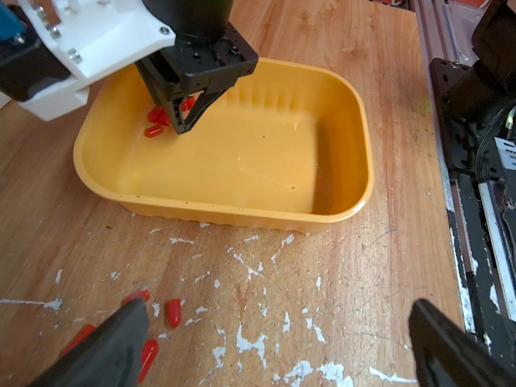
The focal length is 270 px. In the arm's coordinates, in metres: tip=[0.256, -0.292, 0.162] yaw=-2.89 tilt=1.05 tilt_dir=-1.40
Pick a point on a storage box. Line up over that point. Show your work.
Storage box: pixel (260, 164)
Going straight down, the gripper lands at: (252, 330)
Offset right in the image ≈ 0.002 m
Offset up in the image ≈ 0.146 m
Image right, in the arm's axes = (cos(yaw), sin(yaw)) = (cos(-2.89), sin(-2.89)) = (-0.969, -0.249)
Image up, in the arm's axes = (-sin(yaw), cos(yaw)) = (0.249, -0.969)
Move = offset right × image right + offset up × image up = 0.002 × (-0.969, -0.249) + 0.146 × (0.249, -0.969) = (0.034, -0.142) m
Goal = tip + move = (0.256, -0.292) + (0.034, -0.142) = (0.290, -0.434) m
Distance to move = √(0.034² + (-0.142)²) = 0.146 m
Already lined up (within 0.02 m)? 0.146 ≥ 0.02, so no
